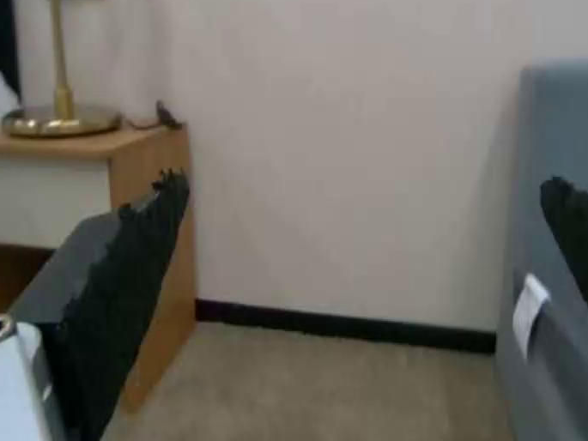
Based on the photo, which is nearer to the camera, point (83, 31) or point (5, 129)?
point (5, 129)

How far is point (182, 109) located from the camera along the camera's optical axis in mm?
1127

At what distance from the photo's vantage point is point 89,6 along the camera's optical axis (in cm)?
112.7

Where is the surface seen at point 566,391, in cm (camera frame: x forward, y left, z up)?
(54.6, -37.4, -17.6)

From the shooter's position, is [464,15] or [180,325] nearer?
[464,15]

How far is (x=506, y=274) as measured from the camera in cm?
95.6

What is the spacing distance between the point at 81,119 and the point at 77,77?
12.30 inches

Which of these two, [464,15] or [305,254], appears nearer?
[464,15]

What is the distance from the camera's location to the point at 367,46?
3.232ft

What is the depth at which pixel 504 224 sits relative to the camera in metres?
0.996

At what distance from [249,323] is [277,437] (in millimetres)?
360

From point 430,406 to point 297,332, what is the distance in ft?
1.291

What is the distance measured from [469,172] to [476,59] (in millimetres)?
205

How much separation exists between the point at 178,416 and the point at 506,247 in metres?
0.808

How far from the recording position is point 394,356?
1.079m

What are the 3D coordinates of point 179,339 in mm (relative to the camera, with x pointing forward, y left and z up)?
(1123, 294, -230)

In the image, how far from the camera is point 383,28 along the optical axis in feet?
3.178

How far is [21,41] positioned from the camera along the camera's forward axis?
46.50 inches

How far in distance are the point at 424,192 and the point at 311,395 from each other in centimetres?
46.0

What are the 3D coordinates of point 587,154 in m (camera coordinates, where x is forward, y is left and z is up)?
(0.777, -0.588, 0.099)

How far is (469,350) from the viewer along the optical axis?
108.1cm
